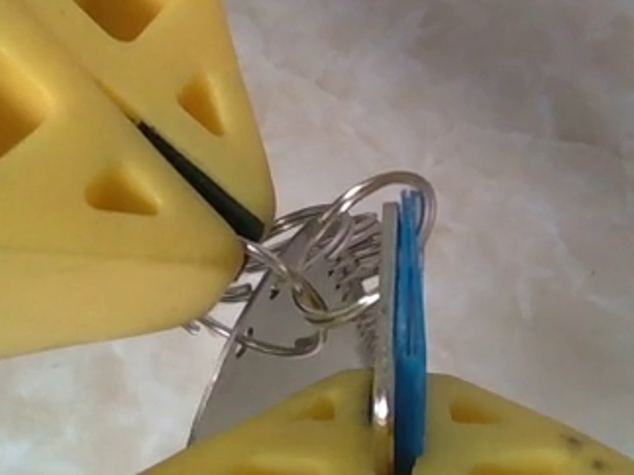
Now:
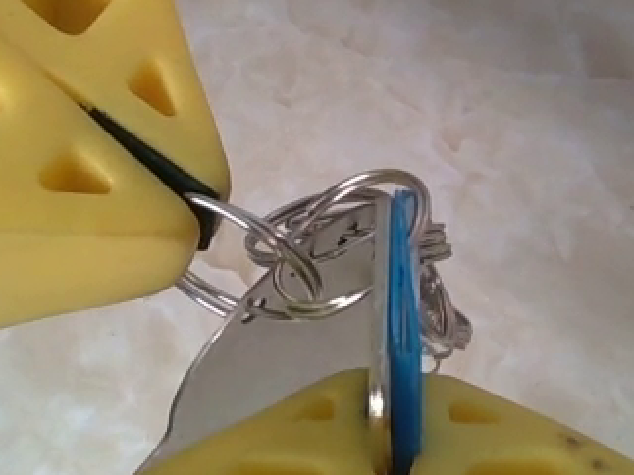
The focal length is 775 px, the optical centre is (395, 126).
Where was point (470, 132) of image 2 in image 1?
[439, 185]
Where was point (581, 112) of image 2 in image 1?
[549, 175]
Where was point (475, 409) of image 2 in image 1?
on the gripper
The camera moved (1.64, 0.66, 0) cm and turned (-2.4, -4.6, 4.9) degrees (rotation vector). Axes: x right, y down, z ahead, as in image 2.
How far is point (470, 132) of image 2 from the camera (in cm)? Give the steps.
Match in image 1: (439, 185)
Lens distortion: small
Corrected for the turn = (439, 185) rotated by (2.4, 4.6, -4.9) degrees = (505, 146)
Parallax in x = 505 − 470 = 35 px
Pixels from centre = 505 − 395 = 110 px
Depth = (focal length × move right − pixels from centre × move ahead) / parallax = (775 × 1.64 − 110 × 0) / 35 = (1271 − 0) / 35 = 1271 / 35 = 36.3 cm
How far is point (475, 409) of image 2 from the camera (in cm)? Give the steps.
Match in image 1: it moves with the camera, so can't triangulate
Depth ≈ 8.2 cm
